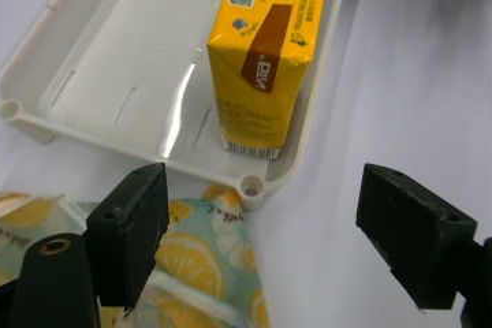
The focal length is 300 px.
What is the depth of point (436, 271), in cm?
6.8
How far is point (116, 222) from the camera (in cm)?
6.5
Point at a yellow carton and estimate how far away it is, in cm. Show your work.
Pixel: (264, 30)
Opposite edges: (211, 62), (300, 80)
Size in the image = √((300 - 211)² + (80 - 62)²) = 91 px
Physical size ≈ 3.7 cm
Depth = focal length · physical size / size in the image = 300 · 3.7 / 91 = 12.2 cm
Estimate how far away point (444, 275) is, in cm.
6.9
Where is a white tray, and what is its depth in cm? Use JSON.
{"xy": [104, 82], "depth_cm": 23.5}
